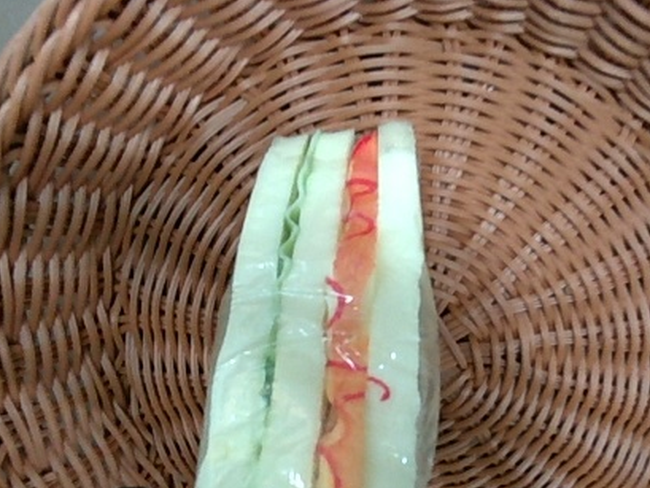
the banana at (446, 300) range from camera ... banana not visible
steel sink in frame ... no
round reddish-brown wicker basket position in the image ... (630, 277)
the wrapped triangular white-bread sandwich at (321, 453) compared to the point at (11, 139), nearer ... the wrapped triangular white-bread sandwich at (321, 453)
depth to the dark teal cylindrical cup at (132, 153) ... not in view
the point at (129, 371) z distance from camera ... 9.3 in
